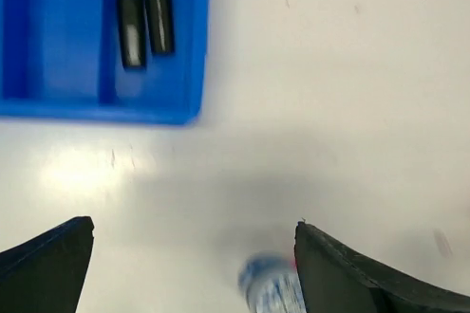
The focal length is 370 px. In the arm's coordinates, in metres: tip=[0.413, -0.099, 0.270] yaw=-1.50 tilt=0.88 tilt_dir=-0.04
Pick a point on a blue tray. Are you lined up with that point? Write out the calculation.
Blue tray: pixel (10, 35)
Where the gripper would land, going straight down: (169, 198)
Error right in the picture ≈ -0.146 m
Error up in the picture ≈ 0.150 m
Picture right, in the arm's axes = (cos(yaw), sin(yaw)) = (cos(-1.50), sin(-1.50)) = (0.071, -0.997)
Picture up, in the arm's axes = (-sin(yaw), cos(yaw)) = (0.997, 0.071)
Move = error right · picture right + error up · picture up = -0.146 · (0.071, -0.997) + 0.150 · (0.997, 0.071) = (0.139, 0.156) m
New position = tip + move = (0.413, -0.099) + (0.139, 0.156) = (0.552, 0.057) m
Distance to move = √(0.139² + 0.156²) = 0.209 m
Lined up (within 0.02 m)? 0.209 ≥ 0.02, so no
